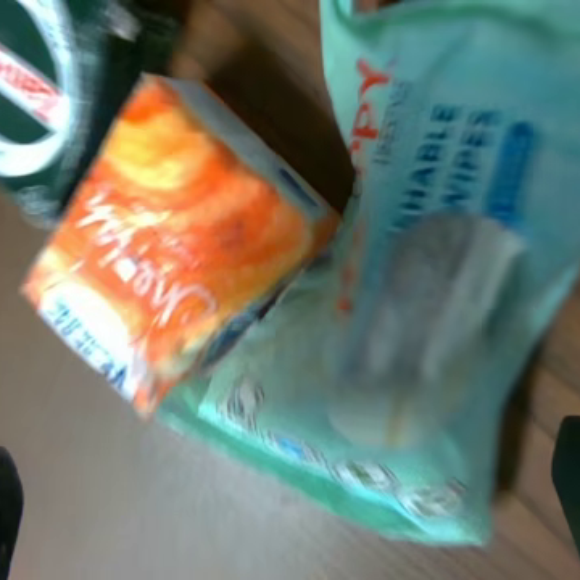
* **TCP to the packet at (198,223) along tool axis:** 0.037 meters.
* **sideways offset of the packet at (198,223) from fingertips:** Left by 0.016 meters.
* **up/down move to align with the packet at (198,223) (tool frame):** Up by 0.037 meters.
